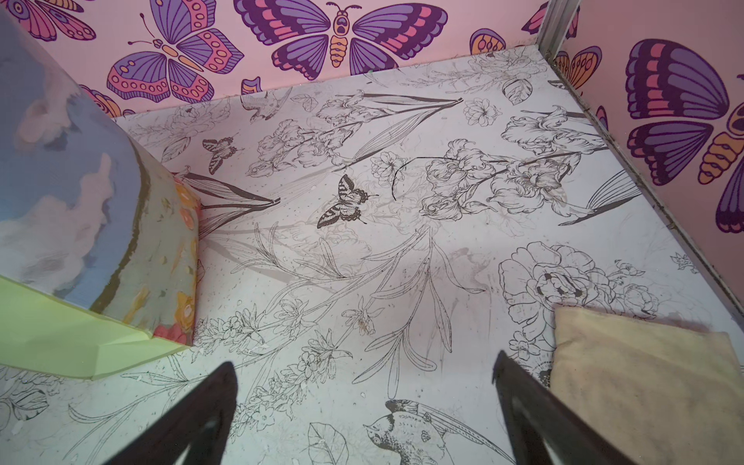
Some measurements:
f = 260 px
does the gripper need to shift right to line up with the tan cloth at <649, 380>
Yes or no? Answer: Yes.
Report the depth value at the tan cloth at <649, 380>. I need it in mm. Answer: 216
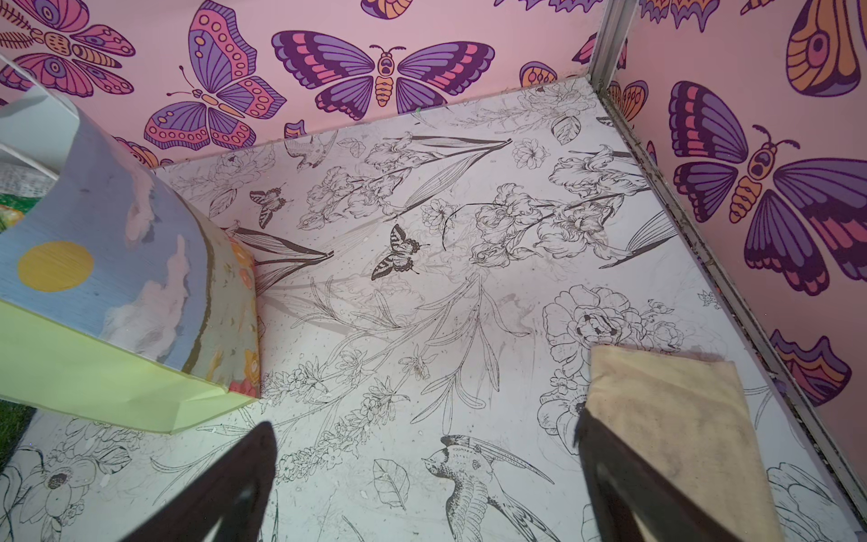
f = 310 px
does the gripper need to shift right to line up with the tan cloth at <673, 403>
Yes or no? Answer: Yes.
Report the depth value at the tan cloth at <673, 403>. I need it in mm. Answer: 286
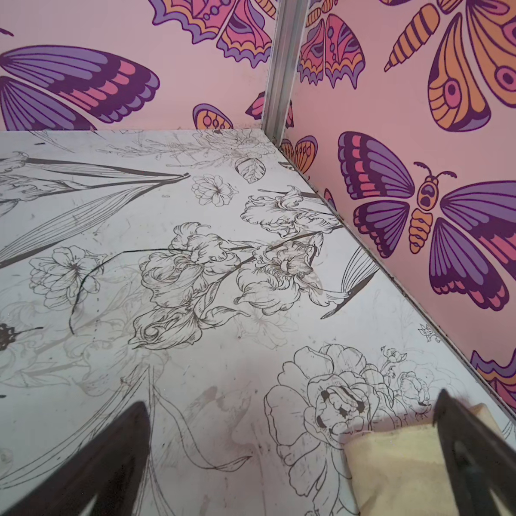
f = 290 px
does the gripper need to shift right to line up with the tan cloth at <401, 484>
Yes or no? Answer: Yes.
Report the depth value at the tan cloth at <401, 484>. I need it in mm. Answer: 186
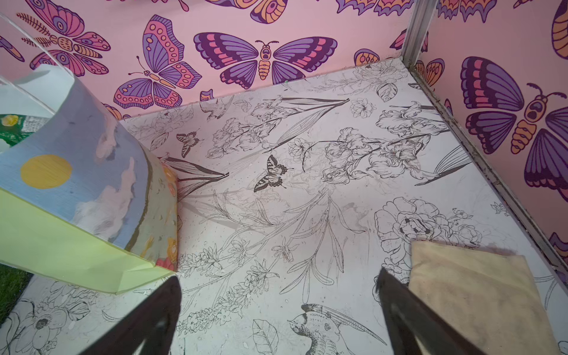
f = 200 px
does the gripper need to shift right to line up with the tan cloth at <478, 287>
Yes or no? Answer: Yes.
Report the depth value at the tan cloth at <478, 287>. I need it in mm. Answer: 251
